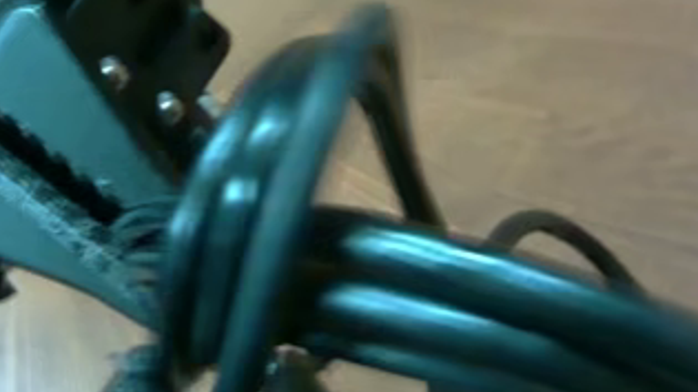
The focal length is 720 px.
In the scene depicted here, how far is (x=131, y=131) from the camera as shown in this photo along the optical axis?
0.126m

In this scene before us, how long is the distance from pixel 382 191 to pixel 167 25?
430 millimetres

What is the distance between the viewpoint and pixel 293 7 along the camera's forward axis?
3.178 ft

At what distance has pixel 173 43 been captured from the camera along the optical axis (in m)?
0.170

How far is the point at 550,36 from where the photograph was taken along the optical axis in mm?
643

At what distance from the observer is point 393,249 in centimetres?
8.2

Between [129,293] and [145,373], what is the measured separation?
0.137 feet

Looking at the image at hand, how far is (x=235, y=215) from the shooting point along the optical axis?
81 mm

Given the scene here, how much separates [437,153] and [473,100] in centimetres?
6.6

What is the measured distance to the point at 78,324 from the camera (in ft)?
2.181

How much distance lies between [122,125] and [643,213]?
0.396m

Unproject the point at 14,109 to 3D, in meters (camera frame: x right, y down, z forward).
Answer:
(-0.062, -0.016, 0.126)

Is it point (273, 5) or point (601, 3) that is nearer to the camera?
point (601, 3)

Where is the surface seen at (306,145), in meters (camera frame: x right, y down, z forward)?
(-0.005, -0.006, 0.080)

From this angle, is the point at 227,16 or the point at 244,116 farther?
the point at 227,16

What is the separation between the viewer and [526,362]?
81 mm

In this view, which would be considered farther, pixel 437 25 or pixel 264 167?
pixel 437 25

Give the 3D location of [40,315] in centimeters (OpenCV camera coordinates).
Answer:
(-31.5, 12.4, 71.4)

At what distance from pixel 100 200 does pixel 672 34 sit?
538 mm

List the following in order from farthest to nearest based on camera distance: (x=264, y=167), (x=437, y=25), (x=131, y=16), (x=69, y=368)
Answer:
(x=437, y=25) → (x=69, y=368) → (x=131, y=16) → (x=264, y=167)

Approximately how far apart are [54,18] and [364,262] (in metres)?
0.083

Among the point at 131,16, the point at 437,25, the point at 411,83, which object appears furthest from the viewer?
the point at 437,25

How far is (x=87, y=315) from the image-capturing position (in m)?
0.672
